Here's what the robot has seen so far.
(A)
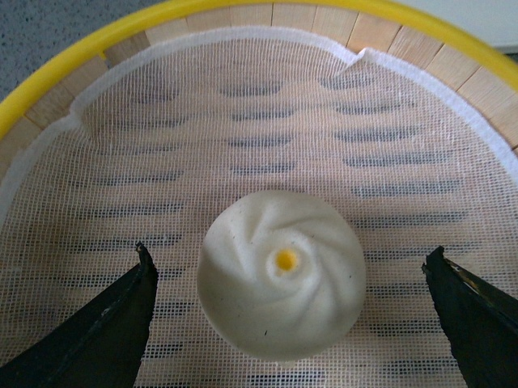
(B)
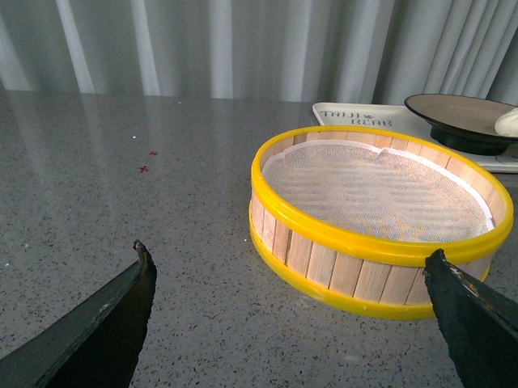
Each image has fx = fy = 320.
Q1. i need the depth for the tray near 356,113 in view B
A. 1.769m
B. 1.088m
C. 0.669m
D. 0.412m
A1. C. 0.669m

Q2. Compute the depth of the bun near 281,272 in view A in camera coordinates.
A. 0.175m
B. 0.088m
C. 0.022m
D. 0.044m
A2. B. 0.088m

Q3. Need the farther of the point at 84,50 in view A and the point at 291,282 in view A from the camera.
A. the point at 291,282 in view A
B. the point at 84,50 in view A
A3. B. the point at 84,50 in view A

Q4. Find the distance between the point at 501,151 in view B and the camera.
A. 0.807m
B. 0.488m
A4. B. 0.488m

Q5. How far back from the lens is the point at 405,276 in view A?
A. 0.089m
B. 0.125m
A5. B. 0.125m

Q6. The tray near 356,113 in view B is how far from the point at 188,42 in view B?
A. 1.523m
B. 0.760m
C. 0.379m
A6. C. 0.379m

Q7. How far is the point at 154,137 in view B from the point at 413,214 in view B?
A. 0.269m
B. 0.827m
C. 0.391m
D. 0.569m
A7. C. 0.391m

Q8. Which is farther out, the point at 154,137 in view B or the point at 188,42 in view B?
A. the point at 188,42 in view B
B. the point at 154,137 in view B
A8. A. the point at 188,42 in view B

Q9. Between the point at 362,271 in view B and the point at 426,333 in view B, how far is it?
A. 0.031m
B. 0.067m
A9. B. 0.067m

